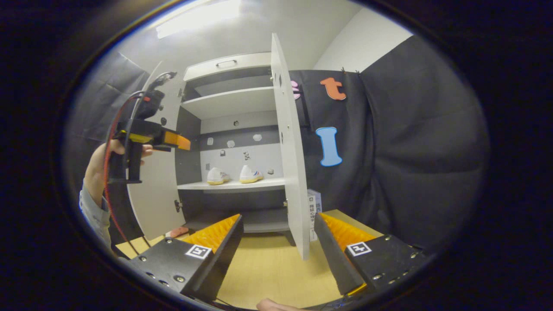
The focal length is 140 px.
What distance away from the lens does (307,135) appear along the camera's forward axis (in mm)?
907

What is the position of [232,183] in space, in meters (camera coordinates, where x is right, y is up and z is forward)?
(-0.193, -0.119, 0.562)

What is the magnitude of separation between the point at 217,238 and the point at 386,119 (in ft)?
3.793

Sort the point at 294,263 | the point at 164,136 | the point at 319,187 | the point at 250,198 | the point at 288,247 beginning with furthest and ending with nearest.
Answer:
the point at 319,187 → the point at 250,198 → the point at 288,247 → the point at 294,263 → the point at 164,136

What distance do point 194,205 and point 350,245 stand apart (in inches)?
28.11

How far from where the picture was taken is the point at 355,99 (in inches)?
35.58

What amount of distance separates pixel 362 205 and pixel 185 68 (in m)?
1.606

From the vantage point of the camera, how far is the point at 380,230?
0.768 meters

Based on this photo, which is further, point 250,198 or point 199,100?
point 250,198

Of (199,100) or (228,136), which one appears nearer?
(199,100)

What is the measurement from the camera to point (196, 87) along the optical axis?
1.955ft

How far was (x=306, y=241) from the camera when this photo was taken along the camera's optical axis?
23.9 cm

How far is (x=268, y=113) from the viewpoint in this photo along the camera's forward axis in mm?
802

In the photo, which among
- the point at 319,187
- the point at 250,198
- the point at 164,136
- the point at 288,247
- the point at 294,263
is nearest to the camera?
the point at 164,136

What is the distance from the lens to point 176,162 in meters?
0.495

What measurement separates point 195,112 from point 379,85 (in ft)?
4.338

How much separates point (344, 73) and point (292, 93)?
1162 mm

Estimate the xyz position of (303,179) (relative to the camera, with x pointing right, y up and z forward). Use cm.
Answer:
(4.7, -4.3, 24.7)

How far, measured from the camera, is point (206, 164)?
75.9cm

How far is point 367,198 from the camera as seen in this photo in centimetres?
92.0

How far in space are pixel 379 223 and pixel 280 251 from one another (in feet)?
3.107

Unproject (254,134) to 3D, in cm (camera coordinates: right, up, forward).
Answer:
(-13.4, 15.9, 78.7)

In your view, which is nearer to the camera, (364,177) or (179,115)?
(179,115)
